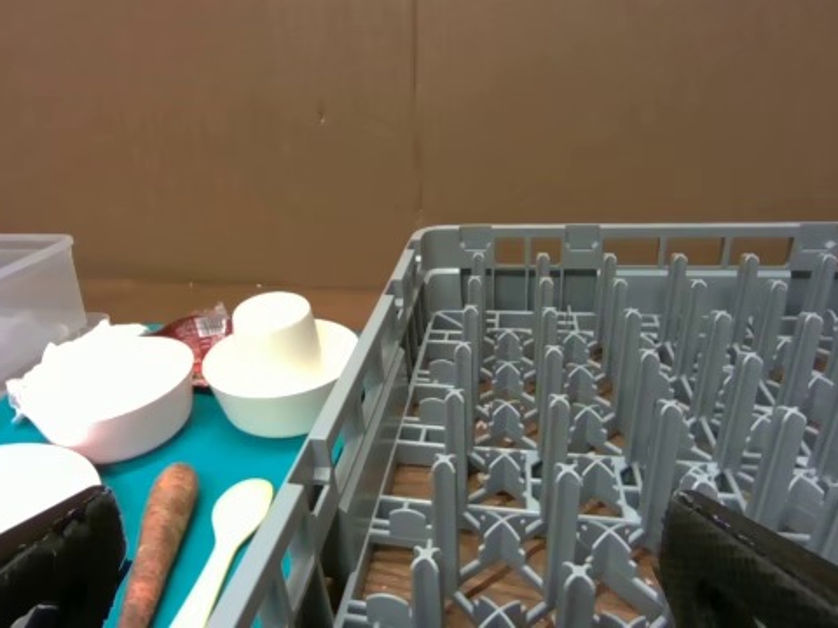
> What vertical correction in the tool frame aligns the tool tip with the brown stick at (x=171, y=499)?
Down by 0.168 m
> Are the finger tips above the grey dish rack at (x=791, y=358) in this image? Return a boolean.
False
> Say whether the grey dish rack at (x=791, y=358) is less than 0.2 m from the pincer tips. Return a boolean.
False
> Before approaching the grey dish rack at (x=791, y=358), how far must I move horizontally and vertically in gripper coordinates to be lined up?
Right by 0.275 m and down by 0.119 m
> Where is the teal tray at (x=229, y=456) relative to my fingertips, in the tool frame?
Left by 0.115 m, down by 0.188 m and forward by 0.250 m
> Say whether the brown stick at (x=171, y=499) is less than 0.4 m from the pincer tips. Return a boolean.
True
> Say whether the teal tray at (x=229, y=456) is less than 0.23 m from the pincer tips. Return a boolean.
False
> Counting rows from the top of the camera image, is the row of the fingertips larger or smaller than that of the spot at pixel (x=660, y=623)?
Smaller
